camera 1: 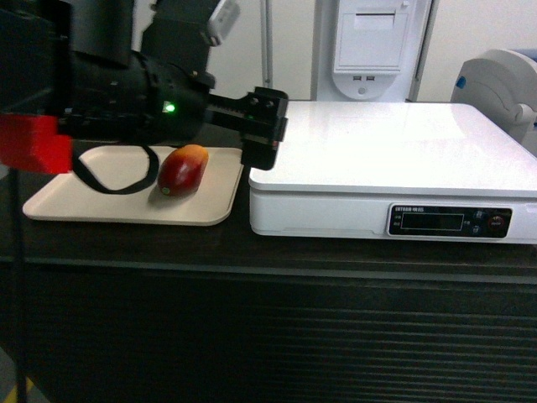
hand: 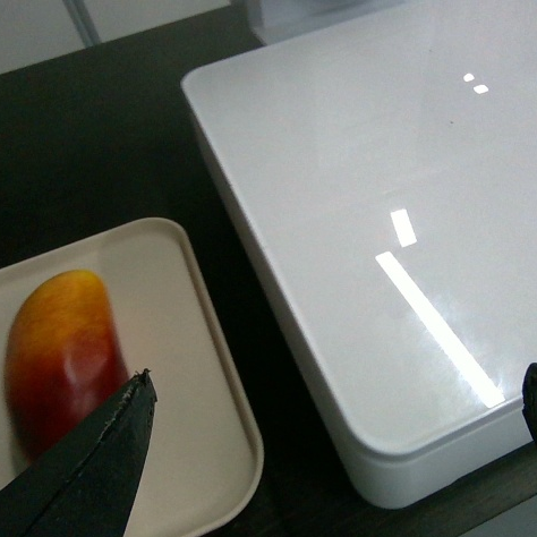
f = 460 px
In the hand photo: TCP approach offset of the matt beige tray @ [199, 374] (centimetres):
13.0
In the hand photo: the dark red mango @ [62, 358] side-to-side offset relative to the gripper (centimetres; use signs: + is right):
-12.6
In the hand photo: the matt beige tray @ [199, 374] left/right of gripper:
left
